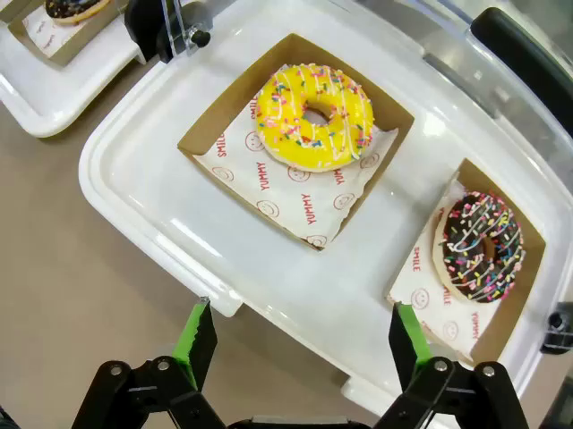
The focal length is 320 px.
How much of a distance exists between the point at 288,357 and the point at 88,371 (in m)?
0.173

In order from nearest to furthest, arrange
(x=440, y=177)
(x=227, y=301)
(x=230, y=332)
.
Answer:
(x=227, y=301) < (x=230, y=332) < (x=440, y=177)

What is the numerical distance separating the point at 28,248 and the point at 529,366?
49.3 centimetres

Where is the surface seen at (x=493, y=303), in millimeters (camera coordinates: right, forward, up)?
(194, 256, -77)

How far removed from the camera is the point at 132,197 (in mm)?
234

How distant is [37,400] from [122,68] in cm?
32.3

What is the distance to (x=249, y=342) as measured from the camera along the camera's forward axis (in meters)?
0.239

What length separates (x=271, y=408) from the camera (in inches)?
9.15

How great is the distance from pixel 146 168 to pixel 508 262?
1.016 ft

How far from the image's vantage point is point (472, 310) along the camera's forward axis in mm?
255

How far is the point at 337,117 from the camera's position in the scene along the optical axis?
238mm

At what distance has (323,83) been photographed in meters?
0.239

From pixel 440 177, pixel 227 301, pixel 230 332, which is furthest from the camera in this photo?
pixel 440 177

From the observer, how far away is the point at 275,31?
10.95 inches

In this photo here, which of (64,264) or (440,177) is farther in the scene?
(440,177)

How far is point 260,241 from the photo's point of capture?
0.799 ft

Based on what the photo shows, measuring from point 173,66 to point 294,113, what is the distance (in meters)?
0.115

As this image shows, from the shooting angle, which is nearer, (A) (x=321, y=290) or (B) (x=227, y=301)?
(B) (x=227, y=301)

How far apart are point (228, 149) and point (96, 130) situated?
0.112 metres

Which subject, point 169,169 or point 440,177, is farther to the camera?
point 440,177

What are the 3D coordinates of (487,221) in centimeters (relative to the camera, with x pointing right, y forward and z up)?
(16.3, 23.0, 0.1)

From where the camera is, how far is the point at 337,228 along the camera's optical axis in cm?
24.0

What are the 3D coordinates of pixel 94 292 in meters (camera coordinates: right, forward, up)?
(-0.159, 0.231, -0.058)
